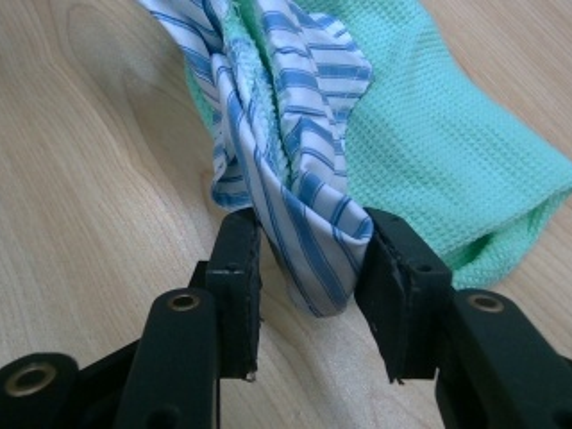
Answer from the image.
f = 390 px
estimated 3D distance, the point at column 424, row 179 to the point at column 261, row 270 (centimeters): 7
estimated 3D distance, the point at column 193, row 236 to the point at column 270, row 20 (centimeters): 8
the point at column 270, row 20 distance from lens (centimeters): 10
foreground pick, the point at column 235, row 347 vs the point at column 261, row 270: point at column 235, row 347
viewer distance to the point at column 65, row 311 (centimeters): 12
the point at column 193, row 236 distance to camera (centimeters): 14
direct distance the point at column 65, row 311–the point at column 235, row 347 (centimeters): 8
